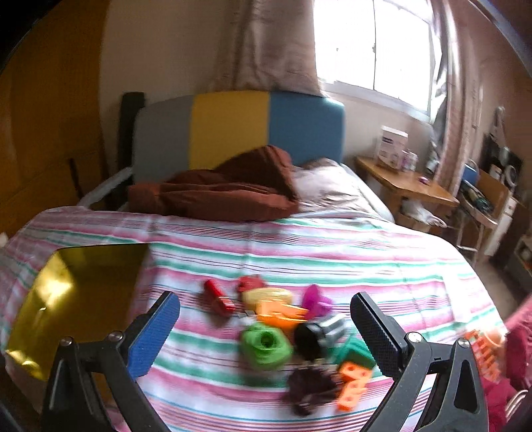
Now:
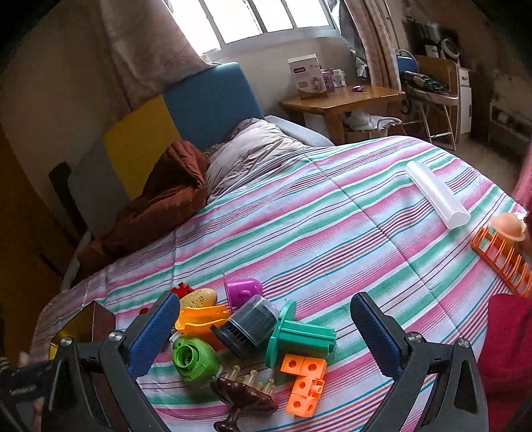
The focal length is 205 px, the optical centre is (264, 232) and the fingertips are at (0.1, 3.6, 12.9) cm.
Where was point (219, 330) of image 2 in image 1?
[308, 327]
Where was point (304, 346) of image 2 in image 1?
[364, 357]
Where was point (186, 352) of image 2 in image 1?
[265, 337]
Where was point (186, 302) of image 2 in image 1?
[267, 294]
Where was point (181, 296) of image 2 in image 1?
[256, 286]
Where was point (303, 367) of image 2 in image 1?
[357, 373]
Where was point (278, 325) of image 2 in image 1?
[349, 338]
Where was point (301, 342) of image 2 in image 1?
[363, 354]
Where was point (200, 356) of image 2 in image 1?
[280, 344]
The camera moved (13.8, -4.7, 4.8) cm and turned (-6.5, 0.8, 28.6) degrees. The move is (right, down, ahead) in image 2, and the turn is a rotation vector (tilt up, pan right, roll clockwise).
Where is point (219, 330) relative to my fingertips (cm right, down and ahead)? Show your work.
Same point in image 1: (308, 327)
Lens distortion: too large to triangulate
Estimated depth ≈ 17.7 cm
Right of the camera ≈ -4.3 cm
Down from the camera ≈ 9.3 cm
Offset = (right, down, depth) − fingertips = (-4.3, 9.3, 17.7) − (0.1, 3.6, 12.9) = (-4.4, 5.7, 4.8) cm
If I closed now, would that point be between the fingertips? no
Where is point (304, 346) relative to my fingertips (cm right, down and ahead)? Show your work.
Same point in image 1: (364, 357)
Lens distortion: too large to triangulate
Estimated depth ≈ 16.1 cm
Right of the camera ≈ 3.6 cm
Down from the camera ≈ 10.1 cm
Offset = (right, down, depth) − fingertips = (3.6, 10.1, 16.1) − (0.1, 3.6, 12.9) = (3.5, 6.5, 3.2) cm
If I closed now, would that point be between the fingertips? no
